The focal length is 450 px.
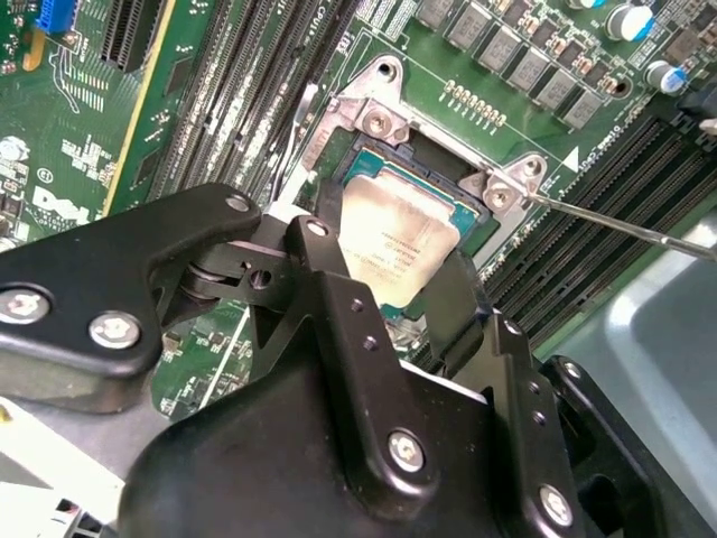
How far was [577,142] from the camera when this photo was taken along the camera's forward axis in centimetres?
13.8

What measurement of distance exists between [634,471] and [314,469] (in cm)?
6.9

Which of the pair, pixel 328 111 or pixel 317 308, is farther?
pixel 328 111

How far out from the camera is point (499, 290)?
0.553 feet

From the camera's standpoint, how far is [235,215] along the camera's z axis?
0.100 metres

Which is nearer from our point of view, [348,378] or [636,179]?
[348,378]

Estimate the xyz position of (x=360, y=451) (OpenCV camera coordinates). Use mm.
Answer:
(0, 25, 60)

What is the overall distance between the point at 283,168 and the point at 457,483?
108mm

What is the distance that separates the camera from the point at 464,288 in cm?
13.6

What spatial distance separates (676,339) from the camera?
5.75 inches

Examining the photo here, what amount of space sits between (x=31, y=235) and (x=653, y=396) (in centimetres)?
22.5

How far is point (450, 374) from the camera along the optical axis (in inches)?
4.83

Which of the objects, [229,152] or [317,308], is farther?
[229,152]

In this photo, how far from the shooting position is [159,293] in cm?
8.5

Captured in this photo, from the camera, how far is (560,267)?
162mm

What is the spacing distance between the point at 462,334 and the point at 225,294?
67mm

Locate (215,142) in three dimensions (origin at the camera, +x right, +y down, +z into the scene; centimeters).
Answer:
(-4.4, -3.9, 13.9)
